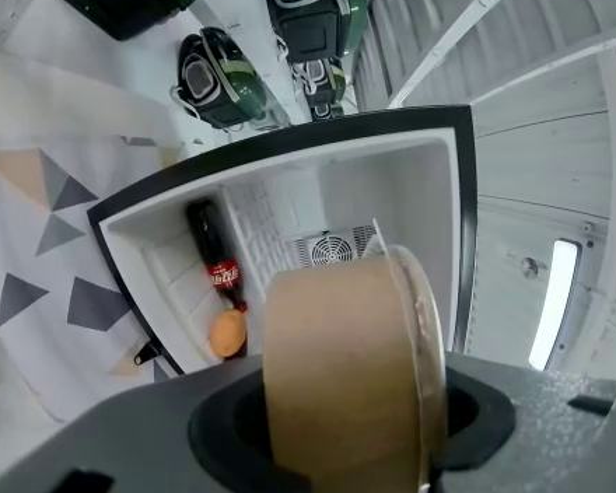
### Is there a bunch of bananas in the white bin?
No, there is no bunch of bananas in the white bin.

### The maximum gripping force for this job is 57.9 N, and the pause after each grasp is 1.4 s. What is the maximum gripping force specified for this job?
57.9 N

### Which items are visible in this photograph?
The photograph shows a white bin with a black rim, a dark bottle with a red label, an orange-brown rounded object, a tan cylindrical object, green-and-black items, and a patterned surface.

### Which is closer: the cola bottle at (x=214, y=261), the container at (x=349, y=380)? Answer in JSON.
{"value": "container"}

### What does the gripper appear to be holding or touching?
A tan cylindrical object

